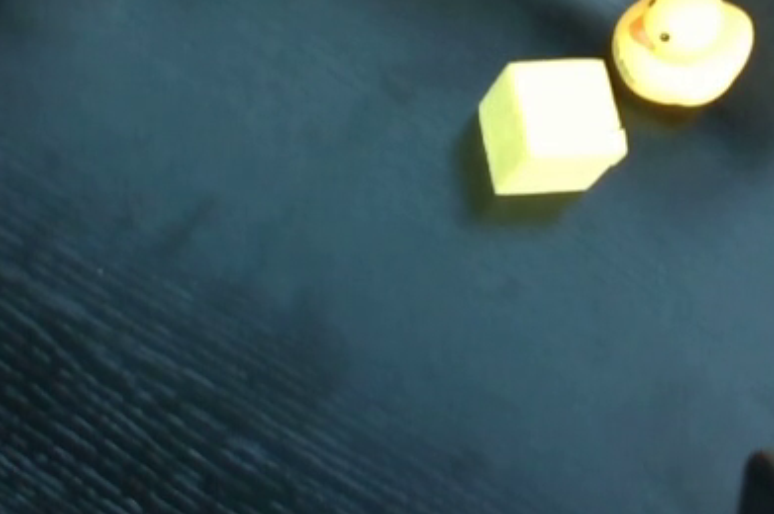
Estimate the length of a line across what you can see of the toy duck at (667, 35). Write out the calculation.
True size ≈ 4.7 cm
Endpoints: (630, 8), (732, 84)
Size in pixels = √((732 − 630)² + (84 − 8)²) = 127 px
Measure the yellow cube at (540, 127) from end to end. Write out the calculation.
True size ≈ 5.0 cm
Endpoints: (482, 131), (621, 122)
Size in pixels = √((621 − 482)² + (131 − 122)²) = 139 px
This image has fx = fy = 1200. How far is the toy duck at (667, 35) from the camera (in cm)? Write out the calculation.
Distance from the camera = focal length × true size / size in pixels = 1200 × 4.7 / 127 = 44.4 cm
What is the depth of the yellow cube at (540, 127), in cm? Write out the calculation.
Distance from the camera = focal length × true size / size in pixels = 1200 × 5.0 / 139 = 43.2 cm
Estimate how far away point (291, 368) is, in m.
0.391
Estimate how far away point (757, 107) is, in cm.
47.6
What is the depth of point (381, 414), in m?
0.393
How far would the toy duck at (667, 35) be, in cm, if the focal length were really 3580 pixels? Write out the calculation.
Distance from the camera = focal length × true size / size in pixels = 3580 × 4.7 / 127 = 132.5 cm
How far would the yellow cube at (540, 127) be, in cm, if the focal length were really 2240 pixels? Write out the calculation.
Distance from the camera = focal length × true size / size in pixels = 2240 × 5.0 / 139 = 80.6 cm
